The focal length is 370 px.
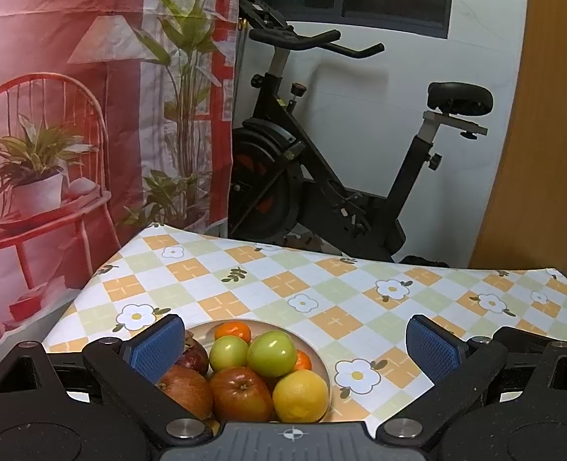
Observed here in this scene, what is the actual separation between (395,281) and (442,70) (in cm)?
96.3

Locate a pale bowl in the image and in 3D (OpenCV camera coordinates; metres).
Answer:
(319, 355), at (0.040, 0.141, 0.401)

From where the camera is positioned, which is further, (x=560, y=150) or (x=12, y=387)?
(x=560, y=150)

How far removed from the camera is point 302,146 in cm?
127.7

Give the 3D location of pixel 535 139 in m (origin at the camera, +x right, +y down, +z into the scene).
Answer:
(0.507, -0.186, 0.606)

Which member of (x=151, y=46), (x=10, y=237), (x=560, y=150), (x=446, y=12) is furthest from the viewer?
(x=446, y=12)

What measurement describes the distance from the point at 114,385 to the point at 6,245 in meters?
0.874

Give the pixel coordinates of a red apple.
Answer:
(240, 393)

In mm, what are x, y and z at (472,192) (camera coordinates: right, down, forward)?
(714, -146, 1271)

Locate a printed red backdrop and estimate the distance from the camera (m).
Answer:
[29, 95], 0.636 m

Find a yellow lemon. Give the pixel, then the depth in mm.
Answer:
[300, 394], 318 mm

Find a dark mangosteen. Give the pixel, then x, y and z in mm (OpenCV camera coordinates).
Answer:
(194, 355), at (-91, 127, 355)

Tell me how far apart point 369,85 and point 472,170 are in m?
0.515

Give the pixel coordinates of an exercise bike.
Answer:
(326, 174)

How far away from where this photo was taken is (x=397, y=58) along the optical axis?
48.88 inches

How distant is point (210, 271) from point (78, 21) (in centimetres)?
66.3

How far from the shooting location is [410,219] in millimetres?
1440

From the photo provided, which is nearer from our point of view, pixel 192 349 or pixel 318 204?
pixel 192 349

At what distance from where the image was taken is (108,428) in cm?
5.6

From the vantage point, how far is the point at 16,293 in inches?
29.08

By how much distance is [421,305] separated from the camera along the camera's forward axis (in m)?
0.540

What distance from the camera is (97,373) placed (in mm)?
78

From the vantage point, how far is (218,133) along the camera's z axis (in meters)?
1.221
